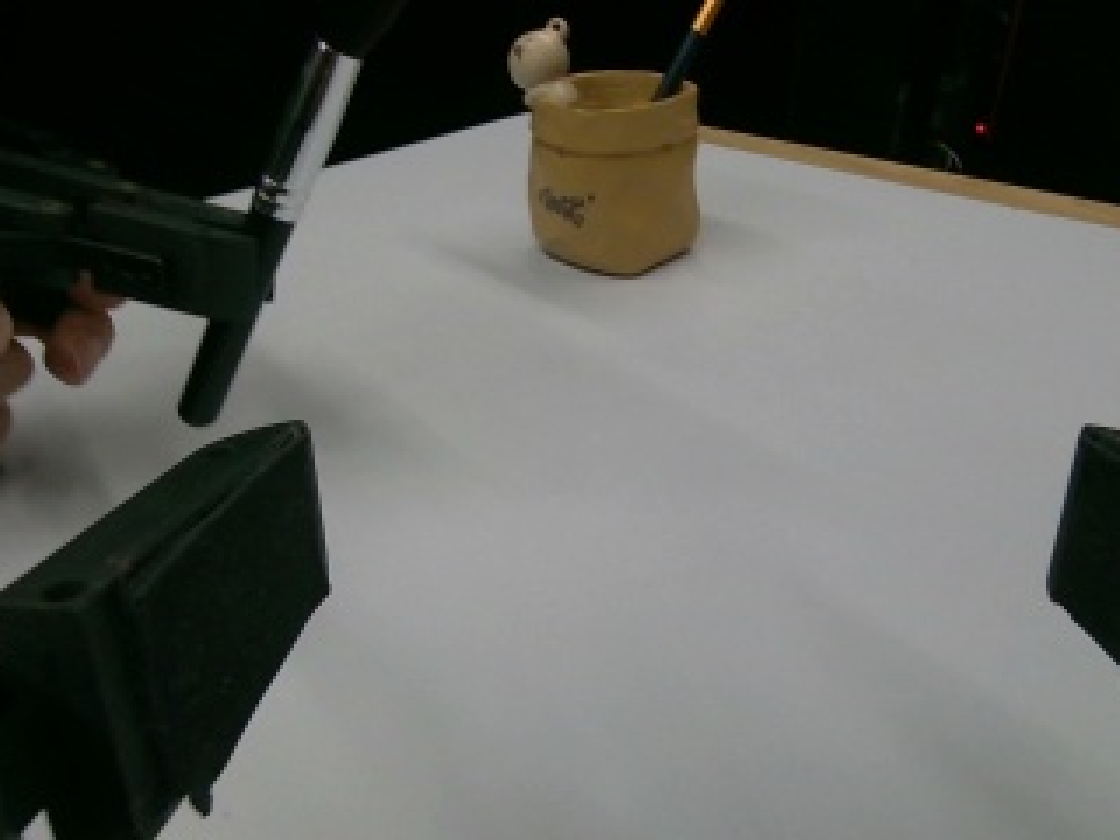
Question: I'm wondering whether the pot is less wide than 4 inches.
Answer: Yes

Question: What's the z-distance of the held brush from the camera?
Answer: 7.5 inches

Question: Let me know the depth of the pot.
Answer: 12.9 inches

